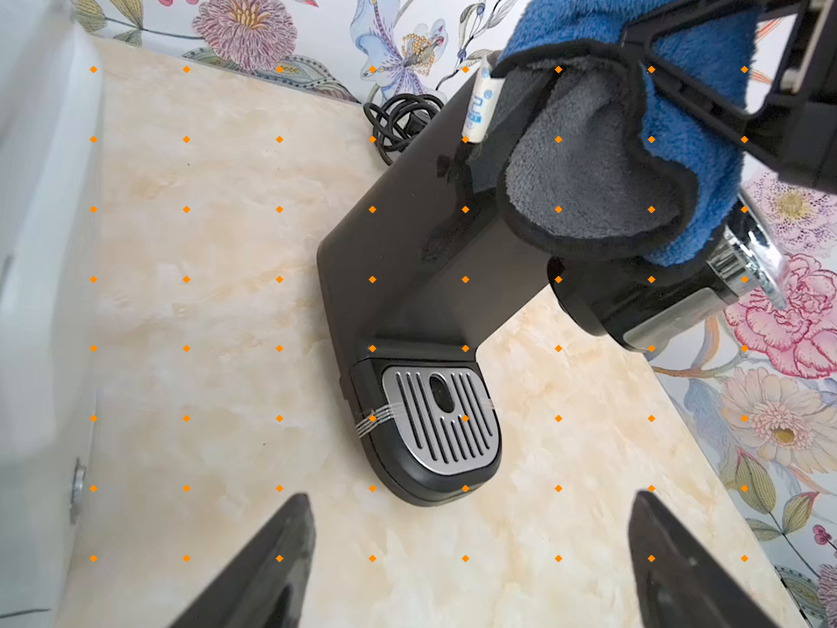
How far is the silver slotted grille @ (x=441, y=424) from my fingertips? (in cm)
19.1 cm.
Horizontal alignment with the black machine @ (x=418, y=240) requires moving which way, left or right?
Left.
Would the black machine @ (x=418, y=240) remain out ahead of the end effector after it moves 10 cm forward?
Yes.
